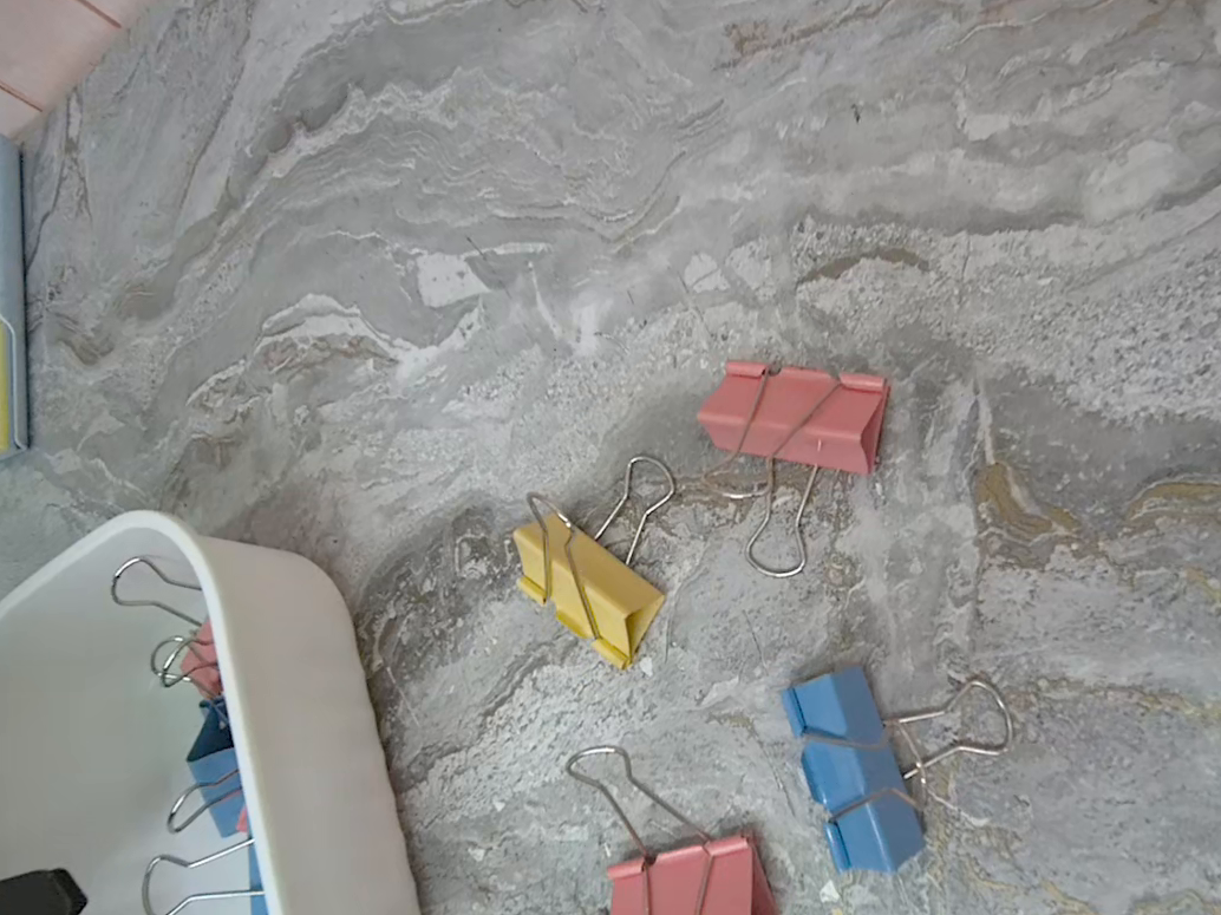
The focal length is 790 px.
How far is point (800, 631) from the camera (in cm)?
24.5
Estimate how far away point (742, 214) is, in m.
0.259
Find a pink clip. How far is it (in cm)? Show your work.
Position in the image: (794, 414)
Opposite edges: (710, 397), (880, 427)
Span in pixels = √((880 - 710)² + (427 - 397)²) = 173 px
Real span ≈ 5.3 cm
Depth = focal length × real span / span in pixels = 790 × 5.3 / 173 = 24.2 cm
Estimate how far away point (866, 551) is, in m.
0.238
